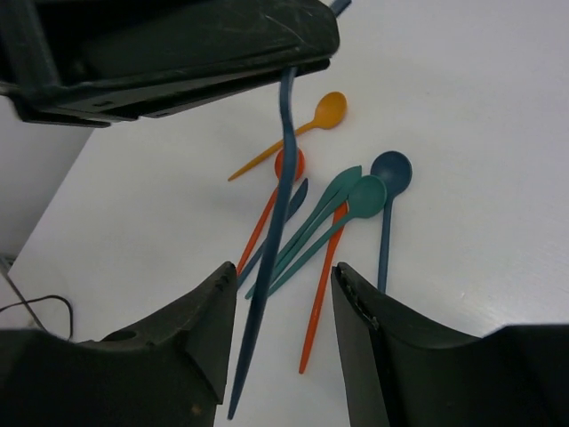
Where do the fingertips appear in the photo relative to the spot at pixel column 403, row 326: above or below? above
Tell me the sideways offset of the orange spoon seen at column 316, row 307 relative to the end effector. right: 1.2 in
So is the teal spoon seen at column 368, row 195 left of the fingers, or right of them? right
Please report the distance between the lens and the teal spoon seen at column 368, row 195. 13.7 in
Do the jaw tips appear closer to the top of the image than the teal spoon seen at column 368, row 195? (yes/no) no
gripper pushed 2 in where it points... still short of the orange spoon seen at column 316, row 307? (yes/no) yes
